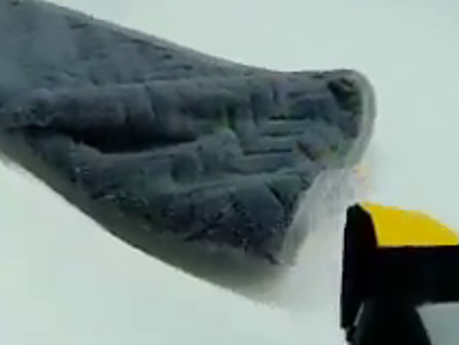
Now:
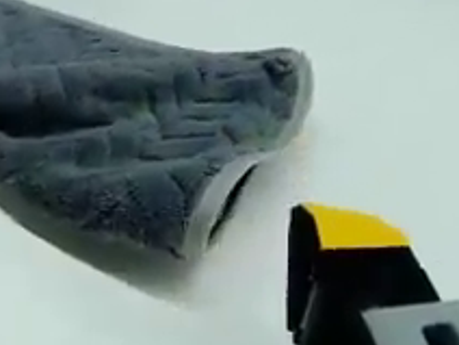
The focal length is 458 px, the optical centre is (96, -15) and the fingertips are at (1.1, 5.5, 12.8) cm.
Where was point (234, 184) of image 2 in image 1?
[320, 196]
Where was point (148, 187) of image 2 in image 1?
[250, 200]
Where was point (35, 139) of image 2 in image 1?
[128, 155]
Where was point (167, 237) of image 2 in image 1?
[267, 245]
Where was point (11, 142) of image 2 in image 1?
[105, 158]
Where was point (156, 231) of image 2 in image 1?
[258, 240]
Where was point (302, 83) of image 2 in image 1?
[365, 103]
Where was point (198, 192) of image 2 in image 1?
[295, 204]
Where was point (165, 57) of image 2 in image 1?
[237, 75]
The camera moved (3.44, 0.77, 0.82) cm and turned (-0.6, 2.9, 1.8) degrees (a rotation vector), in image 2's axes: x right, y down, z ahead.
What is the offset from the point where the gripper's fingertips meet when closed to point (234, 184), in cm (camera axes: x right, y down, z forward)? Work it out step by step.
Match in image 1: (320, 196)
Lens distortion: too large to triangulate
Estimated depth ≈ 14.3 cm
Right of the camera ≈ 4.8 cm
Down from the camera ≈ 6.9 cm
Offset = (right, down, depth) - fingertips = (4.8, 6.9, 14.3) - (1.1, 5.5, 12.8) = (3.7, 1.4, 1.5) cm
Between the fingers? no
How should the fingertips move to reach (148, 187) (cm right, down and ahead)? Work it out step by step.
Match in image 1: (250, 200)
Lens distortion: too large to triangulate
Estimated depth ≈ 14.7 cm
Right of the camera ≈ 1.8 cm
Down from the camera ≈ 7.0 cm
Offset = (right, down, depth) - fingertips = (1.8, 7.0, 14.7) - (1.1, 5.5, 12.8) = (0.7, 1.5, 1.9) cm
Between the fingers? no
